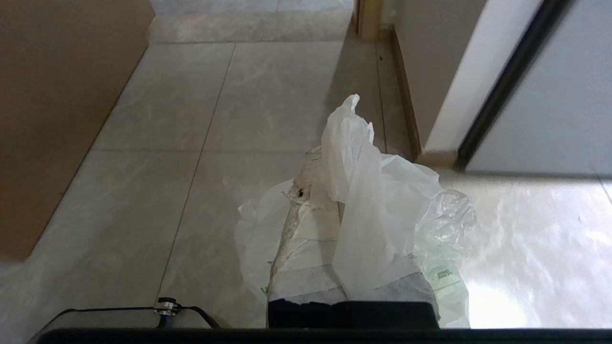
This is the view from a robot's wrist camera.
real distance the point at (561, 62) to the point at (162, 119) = 1144 mm.
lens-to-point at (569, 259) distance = 770 mm.
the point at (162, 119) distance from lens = 1121 mm.
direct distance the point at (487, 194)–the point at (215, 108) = 938 mm.
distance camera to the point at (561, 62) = 583 mm.
